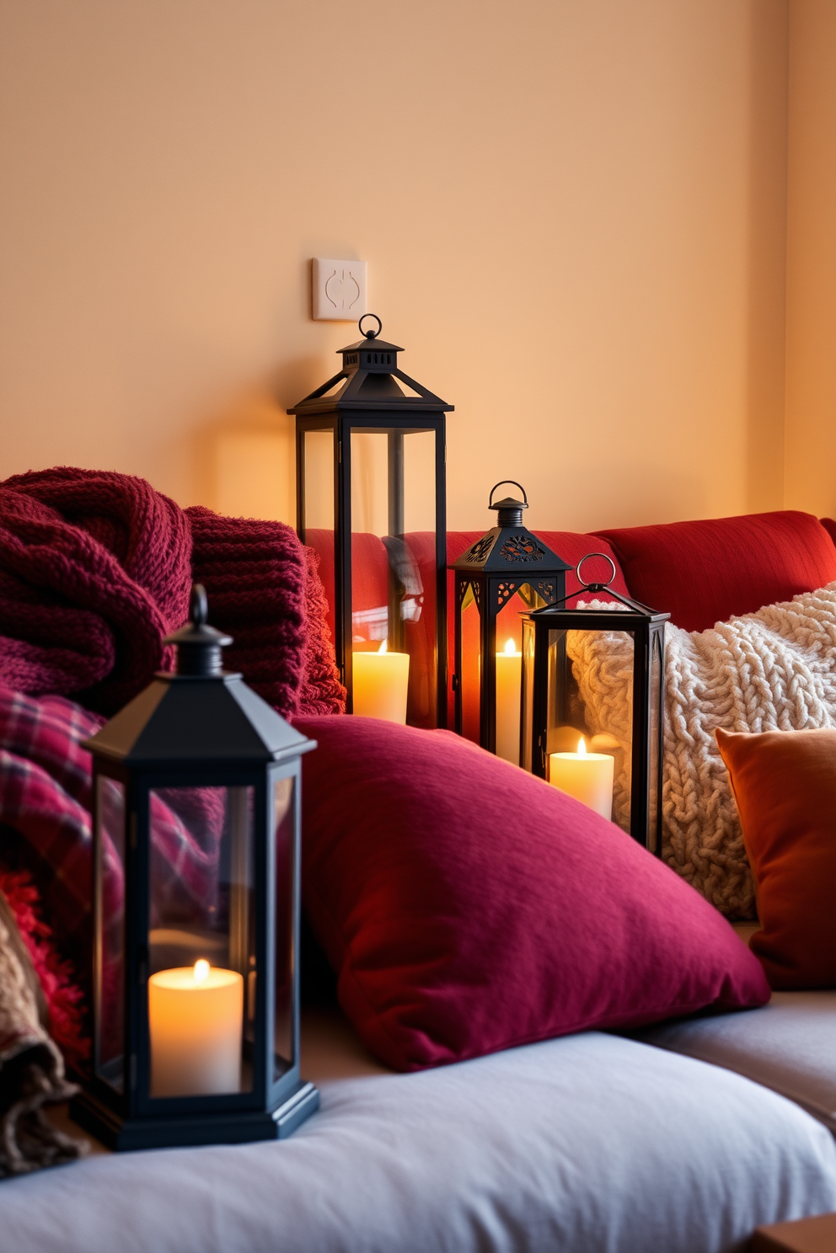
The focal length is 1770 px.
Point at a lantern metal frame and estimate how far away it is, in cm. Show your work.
Pixel: (215, 765)
Endpoints: (192, 1140), (200, 588)
Size in the image = √((200 - 192)² + (1140 - 588)²) = 552 px
Actual size ≈ 34.0 cm
Depth = focal length · actual size / size in the image = 1770 · 34.0 / 552 = 109.0 cm
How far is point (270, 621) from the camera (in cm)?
158.9
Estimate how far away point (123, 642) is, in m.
1.389
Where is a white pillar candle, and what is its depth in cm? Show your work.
Pixel: (195, 1030)
Endpoints: (192, 1095), (200, 959)
Size in the image = √((200 - 192)² + (1095 - 959)²) = 136 px
Actual size ≈ 8.5 cm
Depth = focal length · actual size / size in the image = 1770 · 8.5 / 136 = 110.6 cm
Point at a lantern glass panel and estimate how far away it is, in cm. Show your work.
Pixel: (200, 940)
Endpoints: (200, 1093), (203, 787)
Size in the image = √((203 - 200)² + (1093 - 787)²) = 306 px
Actual size ≈ 19.1 cm
Depth = focal length · actual size / size in the image = 1770 · 19.1 / 306 = 110.5 cm
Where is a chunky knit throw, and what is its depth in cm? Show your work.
Pixel: (269, 609)
Endpoints: (208, 509), (321, 711)
Size in the image = √((321 - 208)² + (711 - 509)²) = 231 px
Actual size ≈ 21.1 cm
Depth = focal length · actual size / size in the image = 1770 · 21.1 / 231 = 161.7 cm
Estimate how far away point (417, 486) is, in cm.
194.0
